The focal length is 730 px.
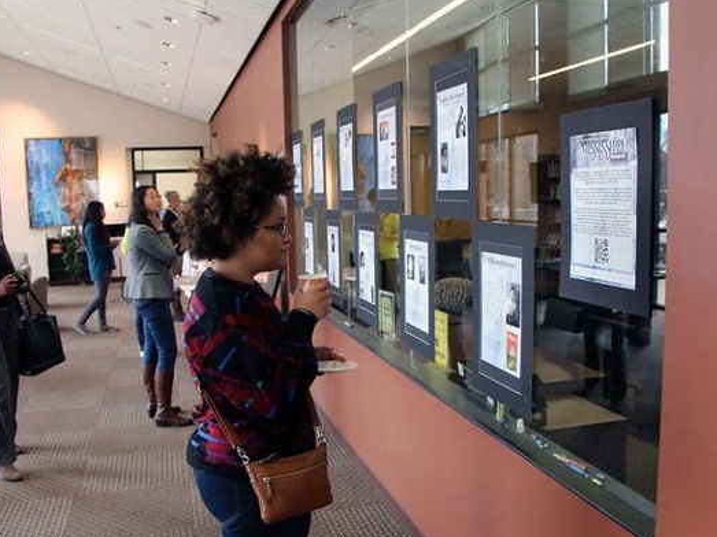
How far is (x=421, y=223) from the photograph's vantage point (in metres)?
2.70

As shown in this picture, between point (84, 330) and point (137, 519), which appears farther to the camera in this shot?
point (84, 330)

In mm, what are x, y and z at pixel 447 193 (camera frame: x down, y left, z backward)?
(-251, -300, -2453)

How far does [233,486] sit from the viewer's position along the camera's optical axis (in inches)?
67.4

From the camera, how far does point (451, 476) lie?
2540 mm

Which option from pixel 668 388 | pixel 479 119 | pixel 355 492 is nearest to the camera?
pixel 668 388

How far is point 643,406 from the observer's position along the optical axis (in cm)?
190

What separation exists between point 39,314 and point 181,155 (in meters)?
10.4

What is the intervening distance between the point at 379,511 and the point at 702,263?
2376 millimetres

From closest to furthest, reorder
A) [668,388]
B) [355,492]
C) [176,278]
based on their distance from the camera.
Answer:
[668,388] < [355,492] < [176,278]

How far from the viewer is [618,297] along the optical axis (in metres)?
1.58

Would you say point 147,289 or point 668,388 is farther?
point 147,289

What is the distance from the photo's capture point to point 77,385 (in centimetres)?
584

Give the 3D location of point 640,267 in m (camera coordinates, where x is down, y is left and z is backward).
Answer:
(0.00, -0.59, -1.50)

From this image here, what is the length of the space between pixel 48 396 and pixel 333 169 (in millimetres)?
3050

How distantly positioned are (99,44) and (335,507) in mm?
7757

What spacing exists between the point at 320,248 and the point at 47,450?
1991 mm

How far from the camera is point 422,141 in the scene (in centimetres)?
269

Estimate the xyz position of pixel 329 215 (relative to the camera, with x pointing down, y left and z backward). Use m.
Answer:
(-0.30, 0.16, -4.13)

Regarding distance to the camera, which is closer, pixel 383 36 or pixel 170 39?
pixel 383 36

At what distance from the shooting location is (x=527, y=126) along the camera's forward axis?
2142mm

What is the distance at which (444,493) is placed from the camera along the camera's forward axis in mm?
2611

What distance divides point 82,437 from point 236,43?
3833mm
